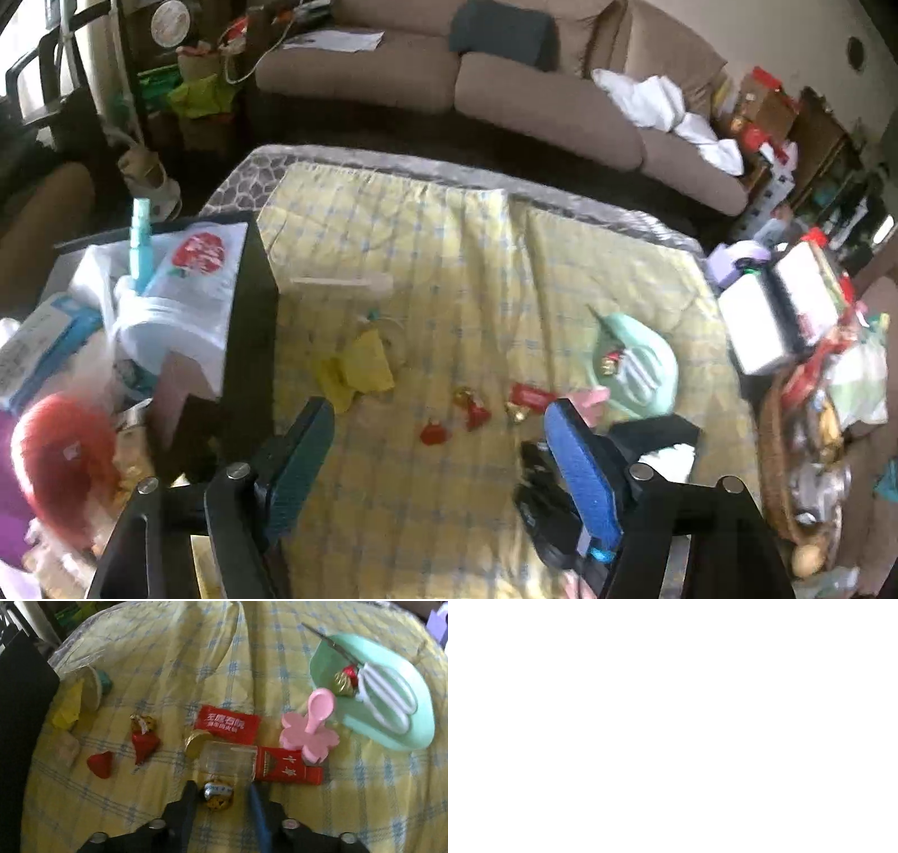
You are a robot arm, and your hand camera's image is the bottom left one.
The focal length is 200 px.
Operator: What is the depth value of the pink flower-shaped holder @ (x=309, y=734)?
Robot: 0.128 m
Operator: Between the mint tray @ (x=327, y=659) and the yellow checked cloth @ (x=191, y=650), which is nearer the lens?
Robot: the mint tray
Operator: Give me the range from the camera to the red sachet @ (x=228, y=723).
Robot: 0.143 m
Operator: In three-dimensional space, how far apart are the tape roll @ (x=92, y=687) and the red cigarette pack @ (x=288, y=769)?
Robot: 0.200 m
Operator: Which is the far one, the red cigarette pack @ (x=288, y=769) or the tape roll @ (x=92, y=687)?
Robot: the tape roll
